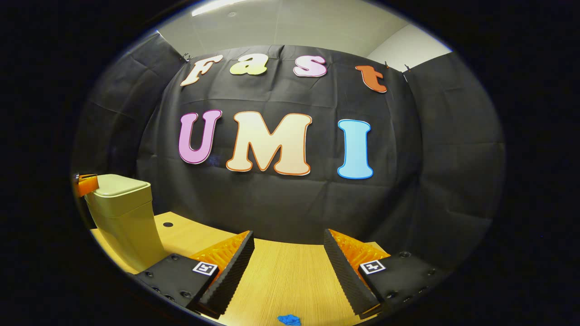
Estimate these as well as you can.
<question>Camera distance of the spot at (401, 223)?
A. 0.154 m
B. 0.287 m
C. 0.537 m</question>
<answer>C</answer>
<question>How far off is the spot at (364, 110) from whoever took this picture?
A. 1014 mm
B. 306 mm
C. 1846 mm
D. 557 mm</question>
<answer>D</answer>
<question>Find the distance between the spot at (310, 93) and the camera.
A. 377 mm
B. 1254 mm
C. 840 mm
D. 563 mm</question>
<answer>D</answer>
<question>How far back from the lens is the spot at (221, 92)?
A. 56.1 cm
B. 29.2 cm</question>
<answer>A</answer>
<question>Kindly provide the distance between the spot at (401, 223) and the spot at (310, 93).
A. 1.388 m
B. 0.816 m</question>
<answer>B</answer>
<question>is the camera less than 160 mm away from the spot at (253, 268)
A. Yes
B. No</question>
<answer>B</answer>
